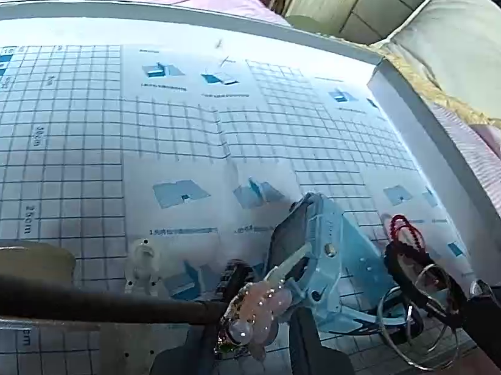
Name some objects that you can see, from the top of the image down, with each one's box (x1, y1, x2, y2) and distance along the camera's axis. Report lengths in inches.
light blue plastic device: [267, 193, 395, 333], 5.4 in
pink beaded hair clip: [217, 243, 311, 360], 4.7 in

